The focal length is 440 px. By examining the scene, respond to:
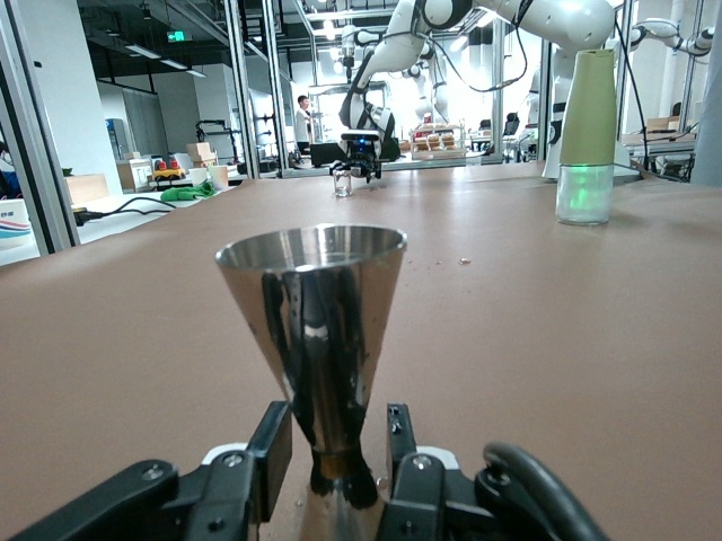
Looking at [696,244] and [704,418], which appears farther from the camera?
[696,244]

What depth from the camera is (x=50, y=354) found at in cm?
33.6

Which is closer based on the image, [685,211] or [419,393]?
[419,393]

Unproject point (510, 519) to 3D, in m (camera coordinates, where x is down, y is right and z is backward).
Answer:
(0.055, 0.033, -0.097)

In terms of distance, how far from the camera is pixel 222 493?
0.105 m

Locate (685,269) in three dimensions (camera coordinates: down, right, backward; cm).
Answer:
(-0.5, 30.9, -41.7)

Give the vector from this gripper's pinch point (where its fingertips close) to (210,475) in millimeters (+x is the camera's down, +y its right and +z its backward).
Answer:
(-9, -30, 49)

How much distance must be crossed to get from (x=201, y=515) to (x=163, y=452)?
0.144 m

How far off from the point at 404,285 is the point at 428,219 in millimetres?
340

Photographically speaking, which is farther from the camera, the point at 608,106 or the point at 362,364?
the point at 608,106

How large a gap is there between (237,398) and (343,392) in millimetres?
172

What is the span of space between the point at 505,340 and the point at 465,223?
416mm

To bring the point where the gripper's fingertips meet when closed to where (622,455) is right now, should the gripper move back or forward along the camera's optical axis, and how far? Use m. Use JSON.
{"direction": "forward", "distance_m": 0.029}

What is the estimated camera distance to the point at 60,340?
1.185 feet

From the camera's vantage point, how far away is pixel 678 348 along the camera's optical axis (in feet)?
0.912

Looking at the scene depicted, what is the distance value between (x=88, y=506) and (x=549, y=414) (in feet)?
0.673

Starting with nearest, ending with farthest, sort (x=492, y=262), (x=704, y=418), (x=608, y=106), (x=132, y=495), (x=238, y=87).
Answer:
1. (x=132, y=495)
2. (x=704, y=418)
3. (x=492, y=262)
4. (x=608, y=106)
5. (x=238, y=87)

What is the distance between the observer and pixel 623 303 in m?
0.353

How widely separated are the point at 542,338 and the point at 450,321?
6.9 centimetres

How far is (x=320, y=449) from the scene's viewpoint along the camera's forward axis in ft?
0.398

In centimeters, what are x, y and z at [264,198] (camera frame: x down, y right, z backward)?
(-21.0, -27.3, -119.8)

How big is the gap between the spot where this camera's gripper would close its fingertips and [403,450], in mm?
41

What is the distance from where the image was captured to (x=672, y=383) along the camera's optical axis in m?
0.242

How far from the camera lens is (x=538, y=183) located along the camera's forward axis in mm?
1097

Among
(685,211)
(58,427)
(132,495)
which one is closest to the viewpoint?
(132,495)

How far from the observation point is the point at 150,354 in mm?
325

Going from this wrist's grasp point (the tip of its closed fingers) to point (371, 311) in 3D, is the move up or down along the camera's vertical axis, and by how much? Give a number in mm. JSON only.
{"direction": "up", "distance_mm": 54}
